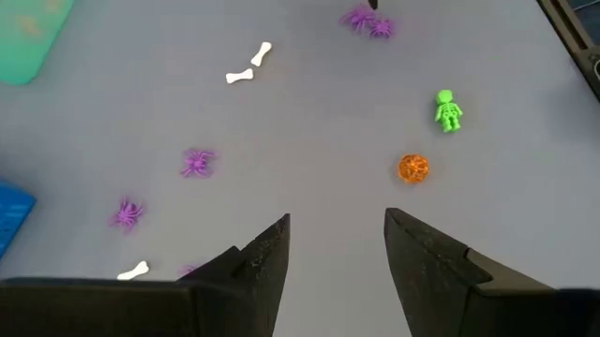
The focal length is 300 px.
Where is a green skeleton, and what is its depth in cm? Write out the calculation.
Location: (448, 110)
Endpoints: (449, 90), (449, 132)
Size in the image = 132 - 90 = 42 px
Actual size ≈ 3.5 cm
Distance = focal length × actual size / size in the image = 300 × 3.5 / 42 = 25.0 cm
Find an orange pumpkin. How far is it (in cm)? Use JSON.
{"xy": [413, 168], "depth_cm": 23.7}
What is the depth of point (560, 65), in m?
0.26
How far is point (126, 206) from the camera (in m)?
0.26
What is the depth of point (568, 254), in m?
0.22
